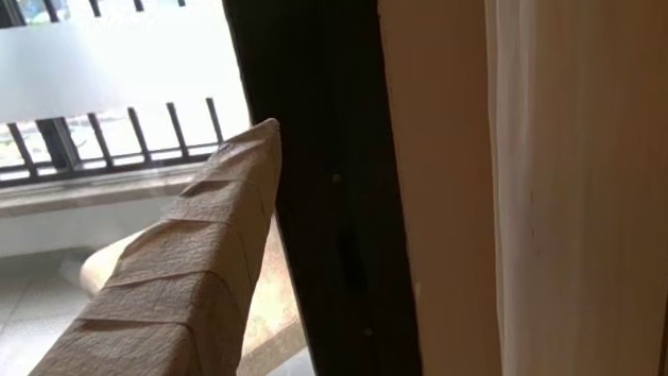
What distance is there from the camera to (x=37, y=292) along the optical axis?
220.9 cm

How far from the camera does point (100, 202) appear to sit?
209.6cm

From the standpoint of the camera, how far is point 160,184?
81.98 inches

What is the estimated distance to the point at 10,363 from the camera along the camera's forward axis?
1.988 metres

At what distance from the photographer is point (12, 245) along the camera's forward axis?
215.9cm

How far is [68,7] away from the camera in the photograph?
77.17 inches

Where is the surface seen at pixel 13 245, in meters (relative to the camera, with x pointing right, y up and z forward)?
(-0.915, -0.170, 2.159)

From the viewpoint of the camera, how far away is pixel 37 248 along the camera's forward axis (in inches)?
84.90

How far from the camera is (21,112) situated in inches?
82.90

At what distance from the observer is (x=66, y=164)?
217.4cm

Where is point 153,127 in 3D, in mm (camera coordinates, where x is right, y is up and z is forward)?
(-508, 171, 2088)
